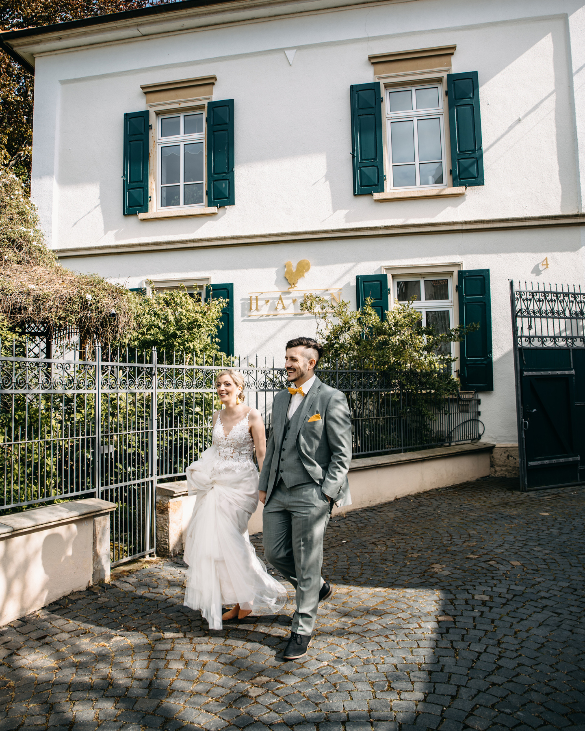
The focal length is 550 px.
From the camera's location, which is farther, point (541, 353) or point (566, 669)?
point (541, 353)

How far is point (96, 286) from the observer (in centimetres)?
761

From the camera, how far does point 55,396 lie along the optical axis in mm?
4633

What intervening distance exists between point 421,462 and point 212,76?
27.5ft

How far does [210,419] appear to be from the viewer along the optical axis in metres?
5.98

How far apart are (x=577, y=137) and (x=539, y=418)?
5.13 metres

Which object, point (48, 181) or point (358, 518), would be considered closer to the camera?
point (358, 518)

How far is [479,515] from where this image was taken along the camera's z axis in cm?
650

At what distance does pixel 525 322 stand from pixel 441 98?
451 cm

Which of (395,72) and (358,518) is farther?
(395,72)

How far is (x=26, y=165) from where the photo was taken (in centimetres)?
1420

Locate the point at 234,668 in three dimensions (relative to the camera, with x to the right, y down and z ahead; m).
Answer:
(-0.33, 1.71, 3.09)

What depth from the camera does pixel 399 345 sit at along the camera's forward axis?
8.11 m

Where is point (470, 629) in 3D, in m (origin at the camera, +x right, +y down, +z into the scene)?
(1.14, 1.70, 3.53)

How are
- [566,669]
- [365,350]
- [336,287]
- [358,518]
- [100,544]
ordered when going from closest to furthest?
[566,669]
[100,544]
[358,518]
[365,350]
[336,287]

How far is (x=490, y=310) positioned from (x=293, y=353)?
7.10m

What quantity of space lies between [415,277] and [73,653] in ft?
27.9

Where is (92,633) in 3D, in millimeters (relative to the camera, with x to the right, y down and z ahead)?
(-1313, 1765, 3604)

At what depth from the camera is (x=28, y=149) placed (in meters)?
13.7

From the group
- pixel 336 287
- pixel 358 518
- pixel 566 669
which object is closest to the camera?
pixel 566 669

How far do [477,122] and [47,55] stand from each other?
8998 millimetres

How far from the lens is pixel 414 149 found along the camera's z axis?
10.4 meters

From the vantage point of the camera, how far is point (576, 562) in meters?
4.79
